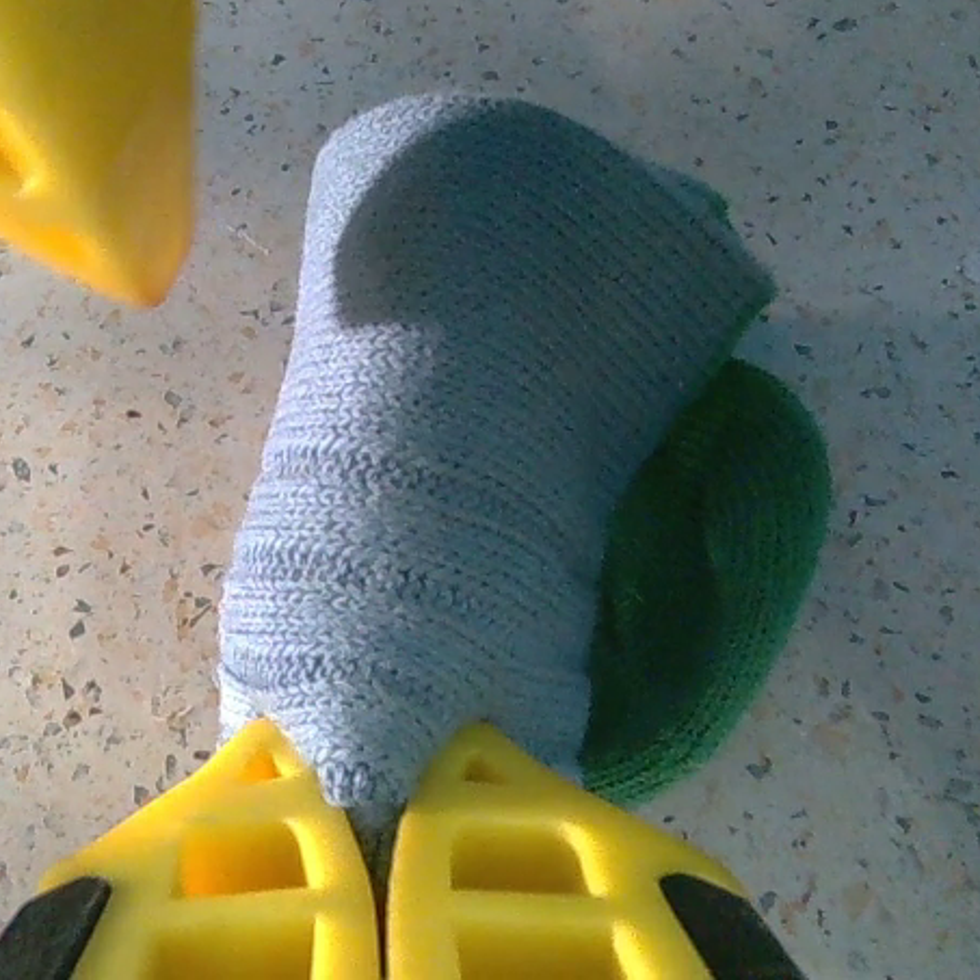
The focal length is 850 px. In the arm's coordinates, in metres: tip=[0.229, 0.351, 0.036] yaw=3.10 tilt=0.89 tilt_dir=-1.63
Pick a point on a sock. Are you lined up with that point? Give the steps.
Sock: pixel (524, 297)
Spot straight below the gripper: (379, 799)
Gap right in the picture ≈ 0.016 m
Gap up in the picture ≈ 0.049 m
Picture right, in the arm's axes = (cos(yaw), sin(yaw)) = (cos(3.10), sin(3.10)) = (-0.999, 0.042)
Picture up, in the arm's axes = (-sin(yaw), cos(yaw)) = (-0.042, -0.999)
Move = gap right · picture right + gap up · picture up = 0.016 · (-0.999, 0.042) + 0.049 · (-0.042, -0.999) = (-0.018, -0.048) m
New position = tip + move = (0.229, 0.351) + (-0.018, -0.048) = (0.211, 0.303) m
Distance to move = √((-0.018)² + (-0.048)²) = 0.051 m
Lined up (within 0.02 m)? 0.051 ≥ 0.02, so no
